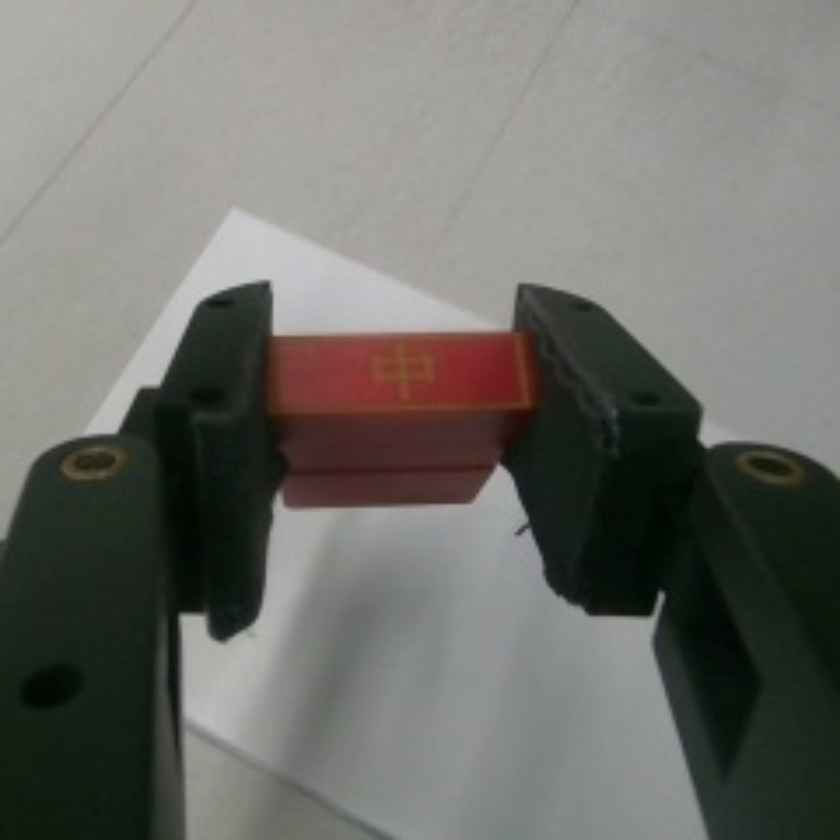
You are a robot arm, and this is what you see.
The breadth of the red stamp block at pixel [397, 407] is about 3.2 centimetres.
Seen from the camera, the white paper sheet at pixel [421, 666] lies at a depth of 14.9 centimetres.
